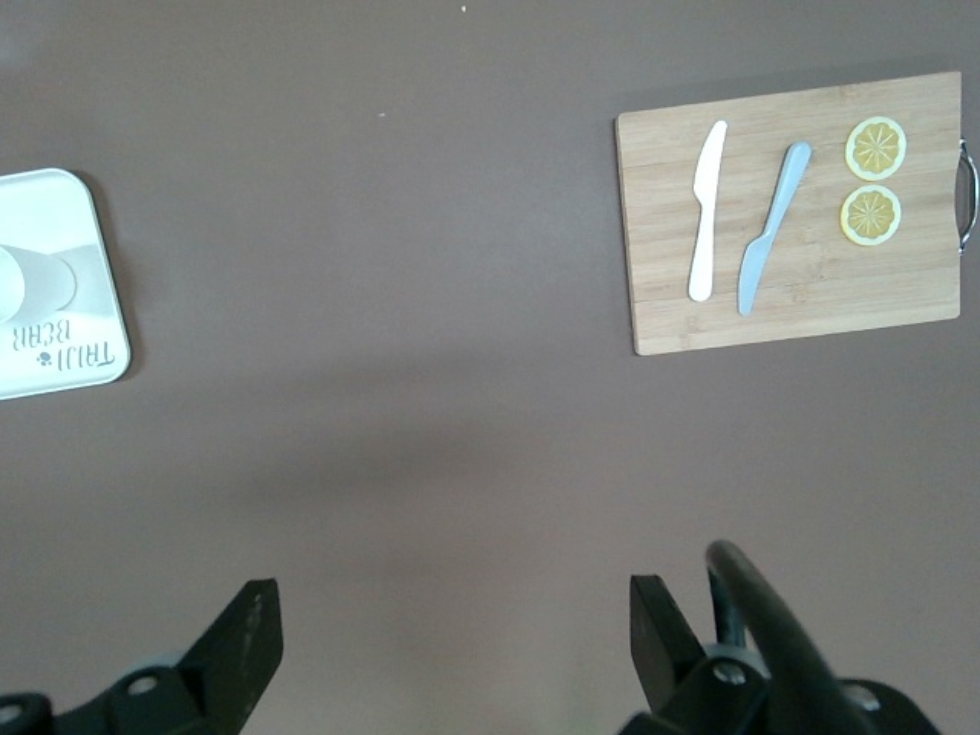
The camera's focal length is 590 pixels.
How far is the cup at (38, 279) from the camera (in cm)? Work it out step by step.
True size ~ 6.5 cm
Endpoints: (38, 253), (38, 320)
Size in the image = 320 - 253 = 67 px
Distance from the camera = focal length * true size / size in the image = 590 * 6.5 / 67 = 57.2 cm
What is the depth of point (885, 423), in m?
0.628
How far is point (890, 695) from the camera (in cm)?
9.4
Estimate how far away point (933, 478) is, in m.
0.636
